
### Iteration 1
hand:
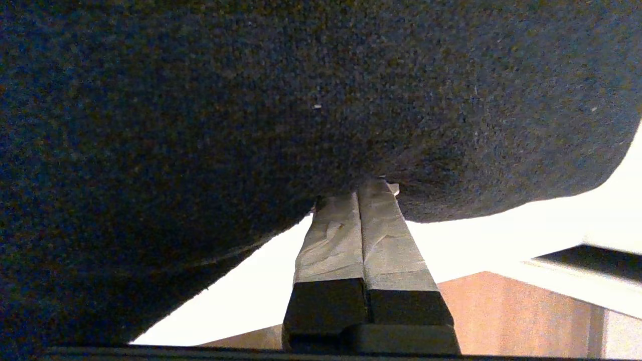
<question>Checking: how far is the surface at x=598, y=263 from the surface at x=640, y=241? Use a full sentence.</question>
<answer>In the real scene, the surface at x=598, y=263 and the surface at x=640, y=241 are separated by 2.0 in, point to point.</answer>
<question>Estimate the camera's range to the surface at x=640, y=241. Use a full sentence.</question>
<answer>The surface at x=640, y=241 has a depth from the camera of 15.0 in.</answer>
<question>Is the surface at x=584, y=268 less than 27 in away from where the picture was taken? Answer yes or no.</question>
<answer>Yes</answer>

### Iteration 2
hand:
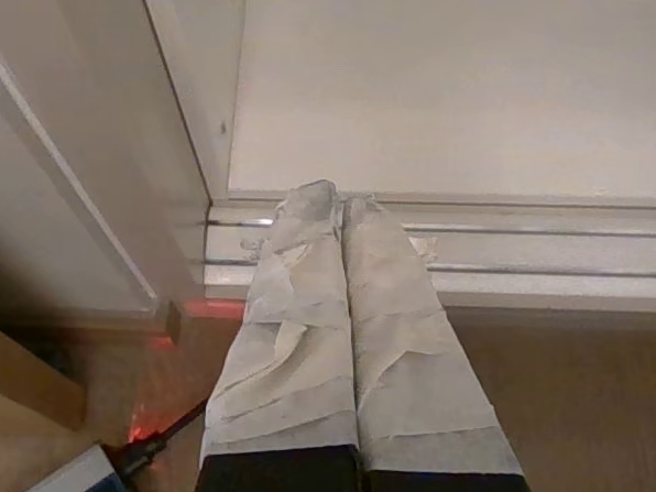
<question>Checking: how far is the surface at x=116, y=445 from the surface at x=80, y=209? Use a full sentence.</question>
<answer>The vector from the surface at x=116, y=445 to the surface at x=80, y=209 has a length of 11.7 in.</answer>
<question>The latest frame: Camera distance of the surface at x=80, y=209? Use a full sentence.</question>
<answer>The estimated depth of the surface at x=80, y=209 from the camera is 19.0 in.</answer>

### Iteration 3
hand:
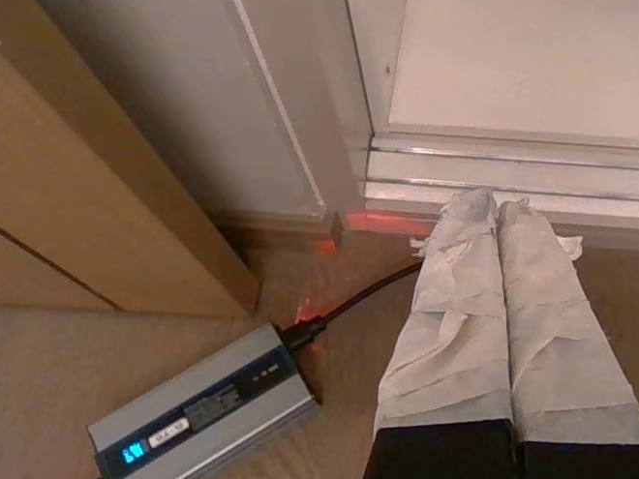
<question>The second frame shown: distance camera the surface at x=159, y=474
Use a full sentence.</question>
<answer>The surface at x=159, y=474 has a depth from the camera of 26.5 in.</answer>

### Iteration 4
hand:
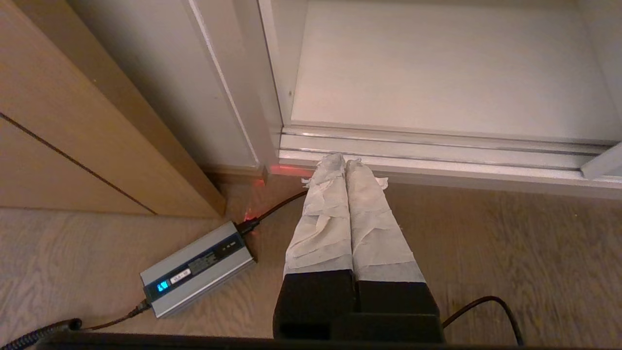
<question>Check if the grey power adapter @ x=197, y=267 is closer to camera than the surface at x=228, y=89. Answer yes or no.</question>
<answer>No</answer>
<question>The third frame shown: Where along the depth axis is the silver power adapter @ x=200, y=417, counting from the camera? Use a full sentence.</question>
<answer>Measured from the camera, the silver power adapter @ x=200, y=417 is 26.5 in away.</answer>
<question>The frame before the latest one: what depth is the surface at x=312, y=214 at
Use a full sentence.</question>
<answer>Looking through the camera, the surface at x=312, y=214 is about 28.9 in away.</answer>
